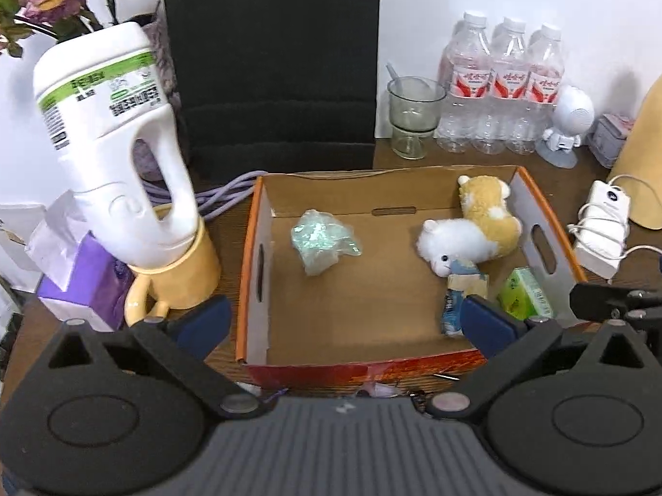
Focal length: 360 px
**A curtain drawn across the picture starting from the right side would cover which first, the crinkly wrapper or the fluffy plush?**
the fluffy plush

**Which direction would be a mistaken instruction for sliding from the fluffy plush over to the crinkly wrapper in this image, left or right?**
right

